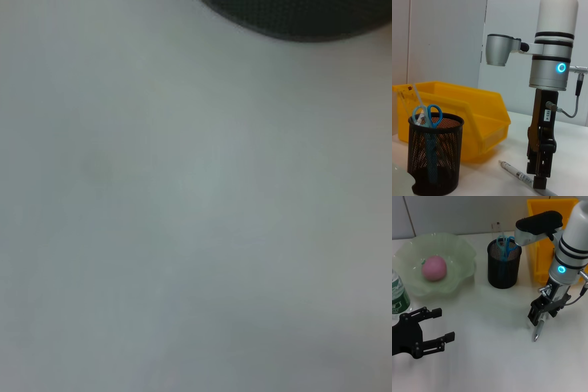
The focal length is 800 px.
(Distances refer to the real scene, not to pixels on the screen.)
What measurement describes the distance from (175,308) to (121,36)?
69mm

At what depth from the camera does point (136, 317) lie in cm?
20.0

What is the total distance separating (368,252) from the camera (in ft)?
0.645

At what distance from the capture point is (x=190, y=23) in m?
0.201

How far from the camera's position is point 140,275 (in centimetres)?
20.1

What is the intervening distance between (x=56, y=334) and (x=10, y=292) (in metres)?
0.016

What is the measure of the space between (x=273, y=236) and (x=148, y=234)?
31mm

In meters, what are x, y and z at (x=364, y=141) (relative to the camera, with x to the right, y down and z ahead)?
(0.041, -0.013, 0.197)

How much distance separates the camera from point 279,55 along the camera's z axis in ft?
0.655

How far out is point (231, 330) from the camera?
0.198 m

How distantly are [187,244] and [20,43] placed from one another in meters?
0.066

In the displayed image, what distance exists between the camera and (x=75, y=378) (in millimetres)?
201

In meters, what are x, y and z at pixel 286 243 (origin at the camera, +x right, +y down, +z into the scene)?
(0.022, 0.012, 0.198)

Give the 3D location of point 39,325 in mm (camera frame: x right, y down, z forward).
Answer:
(-39, 32, 202)

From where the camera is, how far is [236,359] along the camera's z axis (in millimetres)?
198

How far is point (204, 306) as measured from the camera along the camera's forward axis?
19.9 cm

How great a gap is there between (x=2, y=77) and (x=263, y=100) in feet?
0.218
